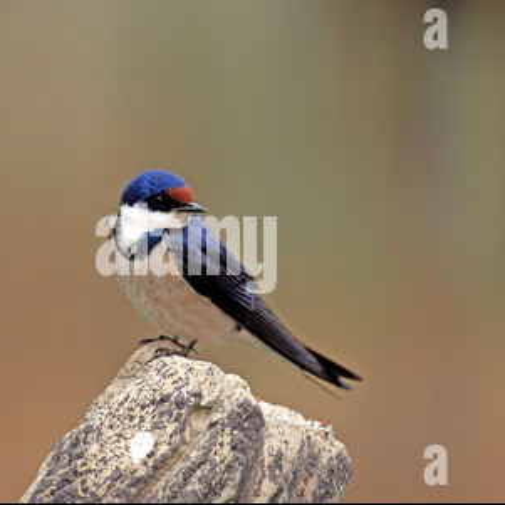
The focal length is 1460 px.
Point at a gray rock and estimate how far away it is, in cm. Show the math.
Position in the image: (190, 442)
Edge pixels: (62, 438), (344, 448)
Apparent size = sqrt((344 - 62)**2 + (448 - 438)**2) = 282 px
True size ~ 13.0 cm
Distance from the camera = focal length * true size / apparent size = 1460 * 13.0 / 282 = 67.3 cm
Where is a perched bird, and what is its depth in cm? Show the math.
Position in the image: (205, 289)
Edge pixels: (119, 207), (349, 388)
Apparent size = sqrt((349 - 119)**2 + (388 - 207)**2) = 293 px
True size ~ 15.5 cm
Distance from the camera = focal length * true size / apparent size = 1460 * 15.5 / 293 = 77.2 cm
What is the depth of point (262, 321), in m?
0.799
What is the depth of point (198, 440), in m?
0.665
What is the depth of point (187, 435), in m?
0.666
